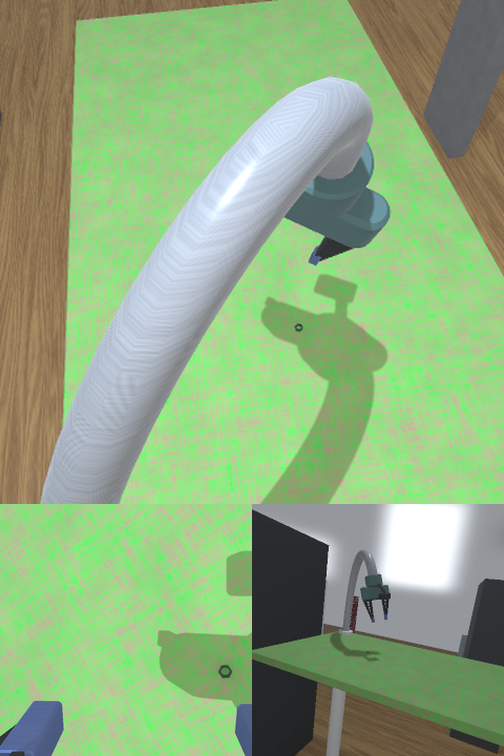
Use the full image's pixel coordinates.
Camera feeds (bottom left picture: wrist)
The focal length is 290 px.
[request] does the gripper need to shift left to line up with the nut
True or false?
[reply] false
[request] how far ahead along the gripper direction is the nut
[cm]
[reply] I'd say 13.1 cm.
